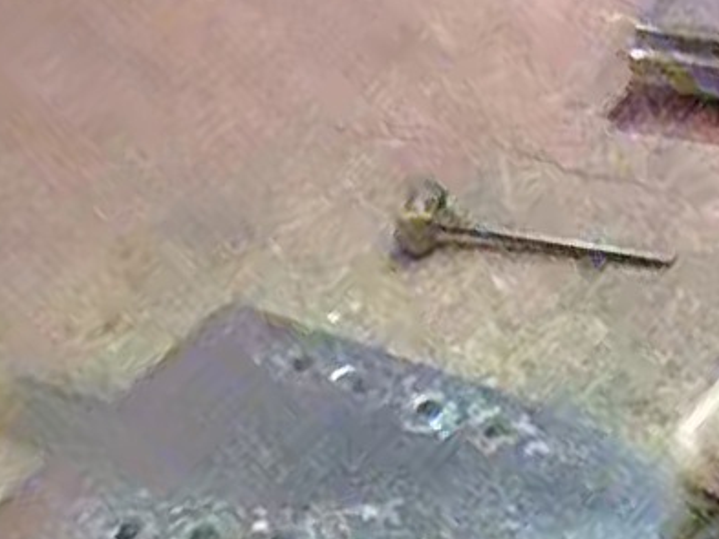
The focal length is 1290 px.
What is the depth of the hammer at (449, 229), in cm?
167.2
